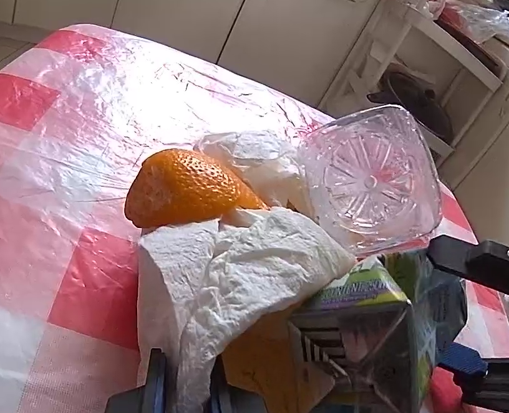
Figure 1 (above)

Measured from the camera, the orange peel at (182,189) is 6 inches away.
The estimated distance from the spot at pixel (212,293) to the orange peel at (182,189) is 2 inches.
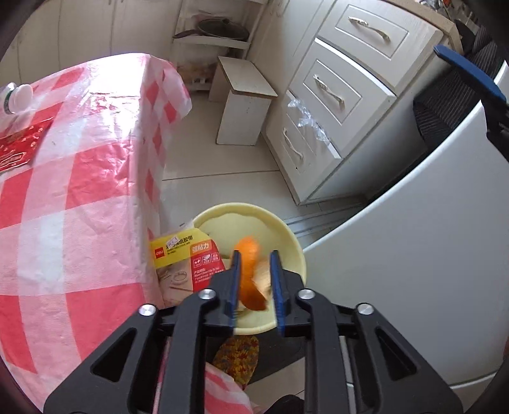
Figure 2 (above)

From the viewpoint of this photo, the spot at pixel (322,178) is 21 inches away.
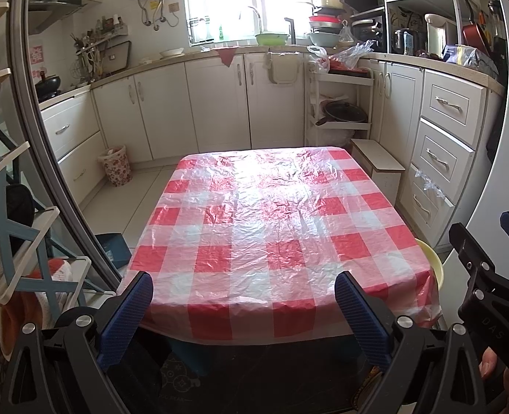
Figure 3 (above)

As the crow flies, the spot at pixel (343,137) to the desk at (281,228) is 44 inches.
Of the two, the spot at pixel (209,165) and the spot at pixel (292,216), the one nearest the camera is the spot at pixel (292,216).
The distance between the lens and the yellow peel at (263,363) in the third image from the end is 5 inches.
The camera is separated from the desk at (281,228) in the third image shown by 15 inches.
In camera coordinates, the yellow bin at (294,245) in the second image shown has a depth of 13 inches.
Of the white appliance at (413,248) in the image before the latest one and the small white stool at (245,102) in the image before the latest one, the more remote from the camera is the small white stool.
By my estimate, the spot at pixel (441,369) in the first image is 9 inches from the camera.
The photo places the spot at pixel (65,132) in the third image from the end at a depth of 8 inches.
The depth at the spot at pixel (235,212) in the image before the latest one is 14 inches.
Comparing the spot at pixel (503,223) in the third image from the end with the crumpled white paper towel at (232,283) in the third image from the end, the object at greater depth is the spot at pixel (503,223) in the third image from the end.
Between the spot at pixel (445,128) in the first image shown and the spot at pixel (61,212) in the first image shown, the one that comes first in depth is the spot at pixel (61,212) in the first image shown.
